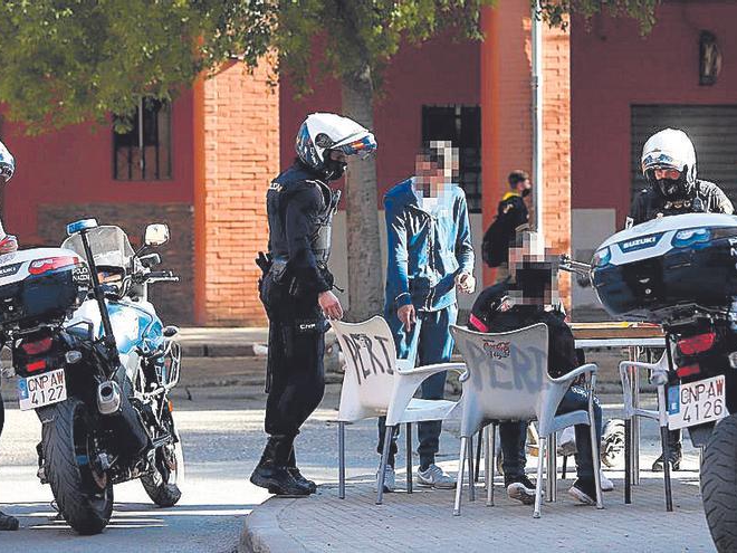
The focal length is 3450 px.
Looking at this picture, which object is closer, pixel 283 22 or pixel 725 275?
pixel 725 275

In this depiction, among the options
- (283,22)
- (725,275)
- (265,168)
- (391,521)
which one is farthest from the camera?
(265,168)

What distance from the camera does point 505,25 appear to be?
44658 mm

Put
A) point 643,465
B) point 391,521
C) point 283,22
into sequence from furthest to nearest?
point 283,22
point 643,465
point 391,521

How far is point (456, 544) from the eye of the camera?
583 inches

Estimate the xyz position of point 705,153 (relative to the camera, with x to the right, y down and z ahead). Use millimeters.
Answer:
(4980, -1817, 50988)

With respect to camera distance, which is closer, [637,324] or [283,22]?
[637,324]

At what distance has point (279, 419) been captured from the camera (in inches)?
711

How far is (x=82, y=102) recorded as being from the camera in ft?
118

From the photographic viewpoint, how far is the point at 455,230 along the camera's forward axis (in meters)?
19.3

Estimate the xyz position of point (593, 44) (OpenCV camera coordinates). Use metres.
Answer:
(3.31, -3.41, 50.67)

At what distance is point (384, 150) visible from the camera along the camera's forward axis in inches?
1967

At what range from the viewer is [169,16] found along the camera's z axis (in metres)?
32.5

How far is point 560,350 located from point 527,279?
38 cm

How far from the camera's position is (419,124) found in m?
50.2

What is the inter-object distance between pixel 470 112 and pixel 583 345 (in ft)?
105

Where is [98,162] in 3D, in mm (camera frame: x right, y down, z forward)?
(-3869, -1634, 49499)

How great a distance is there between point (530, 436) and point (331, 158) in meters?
3.39

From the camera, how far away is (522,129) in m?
44.7

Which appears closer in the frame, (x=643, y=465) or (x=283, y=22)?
(x=643, y=465)

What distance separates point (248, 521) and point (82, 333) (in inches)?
56.3

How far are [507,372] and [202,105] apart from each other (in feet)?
95.4

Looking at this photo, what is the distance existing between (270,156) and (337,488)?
26.9 m
